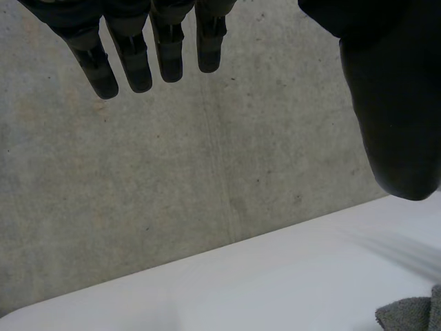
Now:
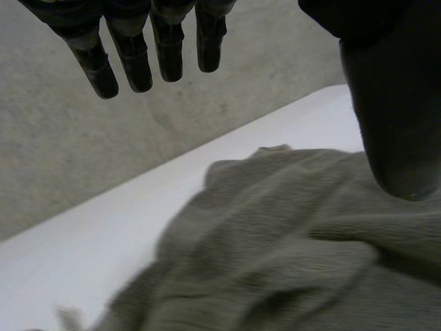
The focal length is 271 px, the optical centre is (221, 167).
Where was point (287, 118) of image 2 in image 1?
[365, 224]
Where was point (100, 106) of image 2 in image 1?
[184, 184]
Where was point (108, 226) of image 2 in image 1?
[170, 315]
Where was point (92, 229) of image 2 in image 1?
[155, 312]
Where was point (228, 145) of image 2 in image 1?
[297, 243]
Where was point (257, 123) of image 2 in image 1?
[330, 219]
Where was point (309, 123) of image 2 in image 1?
[391, 242]
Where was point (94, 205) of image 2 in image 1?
[160, 278]
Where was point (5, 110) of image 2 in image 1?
[110, 180]
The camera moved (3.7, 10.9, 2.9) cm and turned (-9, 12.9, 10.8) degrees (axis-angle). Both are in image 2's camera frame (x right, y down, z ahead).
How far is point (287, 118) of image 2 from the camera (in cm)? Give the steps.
Match in image 1: (365, 224)
Lens distortion: small
Corrected for the turn = (365, 224) rotated by (9, -12.9, -10.8) degrees = (296, 158)
Shift in y = 158 - 118 = 40 px
Pixels from centre = 158 - 167 = -9 px
Depth = (focal length * move down - pixels from centre * move ahead) / shift = (271 * 10.9 - (-9) * 2.9) / 40 = (2953.9 - (-26.1)) / 40 = 2980 / 40 = 74.5 cm
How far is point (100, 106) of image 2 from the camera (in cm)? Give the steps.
Match in image 1: (184, 184)
Lens distortion: small
Corrected for the turn = (184, 184) rotated by (9, -12.9, -10.8) degrees = (119, 154)
Shift in y = 154 - 106 = 48 px
Pixels from centre = 154 - 167 = -13 px
Depth = (focal length * move down - pixels from centre * move ahead) / shift = (271 * 10.9 - (-13) * 2.9) / 48 = (2953.9 - (-37.7)) / 48 = 2991.6 / 48 = 62.3 cm
